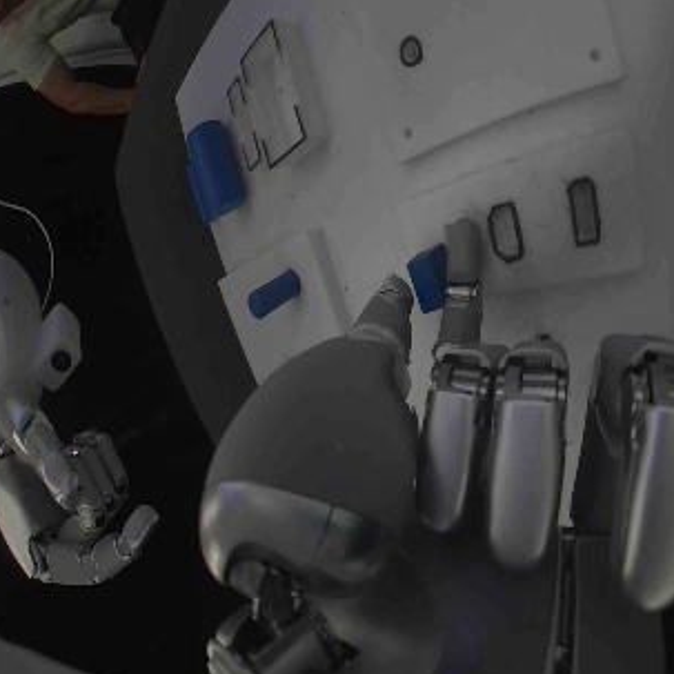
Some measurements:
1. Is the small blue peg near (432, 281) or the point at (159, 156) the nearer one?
small blue peg near (432, 281)
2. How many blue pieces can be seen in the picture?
There are three blue pieces.
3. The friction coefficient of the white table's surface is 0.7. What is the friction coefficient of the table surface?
It is 0.7.
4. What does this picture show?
A grey robot hand reaches over a white table with blue pieces and white boards with dark-outlined shapes, while another robot hand and a person's arm are visible at the left.
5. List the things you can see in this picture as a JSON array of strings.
["robot hand", "second robot hand", "blue pieces", "white boards with outlined shapes", "white table", "person's arm", "white cable"]
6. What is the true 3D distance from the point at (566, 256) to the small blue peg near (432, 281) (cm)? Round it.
6
